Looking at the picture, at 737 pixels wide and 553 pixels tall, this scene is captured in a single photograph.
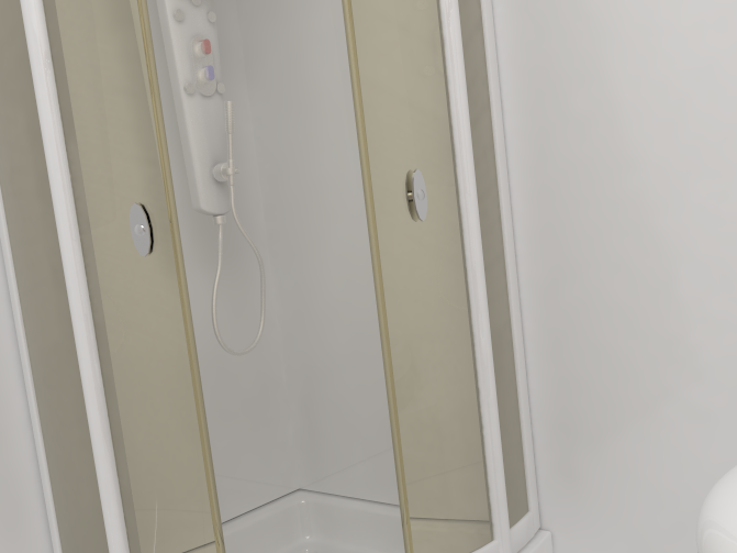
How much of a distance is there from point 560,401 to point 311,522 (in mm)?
951

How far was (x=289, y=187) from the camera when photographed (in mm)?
2842

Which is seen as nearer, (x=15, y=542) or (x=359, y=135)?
(x=359, y=135)

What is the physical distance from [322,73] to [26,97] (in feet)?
2.91

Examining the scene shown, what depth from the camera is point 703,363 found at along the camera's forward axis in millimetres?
2139

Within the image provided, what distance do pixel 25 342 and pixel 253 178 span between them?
899mm

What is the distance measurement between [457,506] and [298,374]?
2.98ft

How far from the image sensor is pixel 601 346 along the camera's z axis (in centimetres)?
229

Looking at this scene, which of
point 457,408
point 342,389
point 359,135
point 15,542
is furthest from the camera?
point 342,389

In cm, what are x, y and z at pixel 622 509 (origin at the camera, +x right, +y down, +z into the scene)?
(60, 55, 231)

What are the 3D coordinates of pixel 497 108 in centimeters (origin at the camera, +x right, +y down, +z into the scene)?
(30, -39, 233)

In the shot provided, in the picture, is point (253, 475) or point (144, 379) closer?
point (144, 379)

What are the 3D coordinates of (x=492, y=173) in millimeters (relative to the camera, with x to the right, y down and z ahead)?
(290, -241, 2309)

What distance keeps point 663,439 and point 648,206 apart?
20.8 inches

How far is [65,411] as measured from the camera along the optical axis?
2.17 meters

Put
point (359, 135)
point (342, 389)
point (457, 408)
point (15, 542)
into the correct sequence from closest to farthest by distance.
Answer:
point (359, 135) → point (457, 408) → point (15, 542) → point (342, 389)

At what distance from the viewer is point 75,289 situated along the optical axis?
204 cm

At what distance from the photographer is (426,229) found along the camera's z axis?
2094 mm

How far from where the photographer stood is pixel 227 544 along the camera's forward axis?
2.70 meters

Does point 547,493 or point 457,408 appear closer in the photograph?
point 457,408

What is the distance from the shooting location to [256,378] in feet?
9.47

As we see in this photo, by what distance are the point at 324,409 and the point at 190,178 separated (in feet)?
2.68

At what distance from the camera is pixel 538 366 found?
7.90 feet
